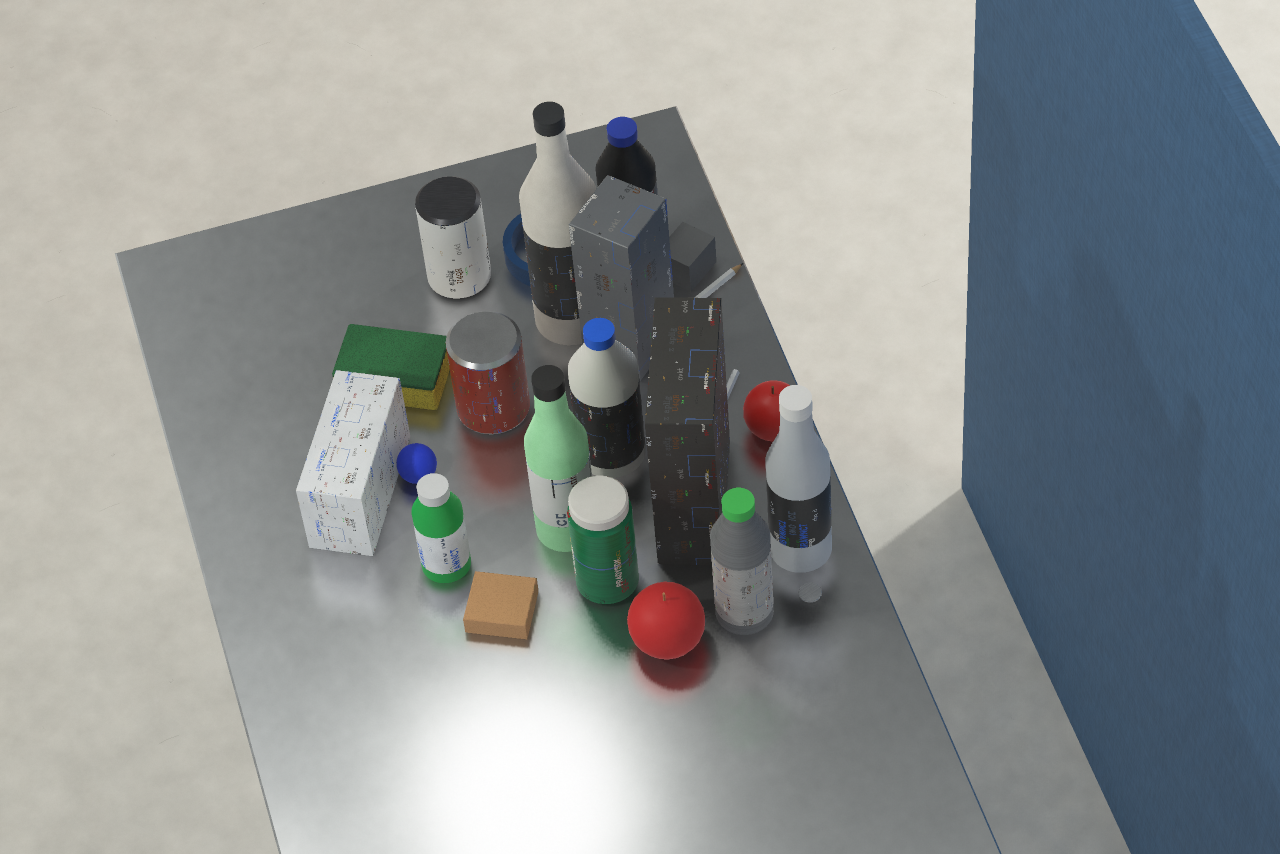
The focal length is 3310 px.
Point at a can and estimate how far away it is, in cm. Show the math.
Location: (488, 372)
Endpoints: (478, 312), (498, 433)
Apparent span = sqrt((498 - 478)^2 + (433 - 312)^2) = 123 px
Real span: about 12.5 cm
Depth = focal length * real span / apparent span = 3310 * 12.5 / 123 = 336.4 cm
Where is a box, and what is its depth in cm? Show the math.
Location: (622, 262)
Endpoints: (615, 178), (628, 347)
Apparent span = sqrt((628 - 615)^2 + (347 - 178)^2) = 169 px
Real span: about 17.5 cm
Depth = focal length * real span / apparent span = 3310 * 17.5 / 169 = 342.8 cm
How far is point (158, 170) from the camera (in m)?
4.700
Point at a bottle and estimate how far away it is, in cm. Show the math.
Location: (440, 530)
Endpoints: (415, 532), (464, 523)
Apparent span = sqrt((464 - 415)^2 + (532 - 523)^2) = 50 px
Real span: about 4.6 cm
Depth = focal length * real span / apparent span = 3310 * 4.6 / 50 = 304.5 cm
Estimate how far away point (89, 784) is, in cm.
407.0
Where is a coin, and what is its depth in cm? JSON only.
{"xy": [810, 592], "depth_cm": 314.5}
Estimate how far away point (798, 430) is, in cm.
301.4
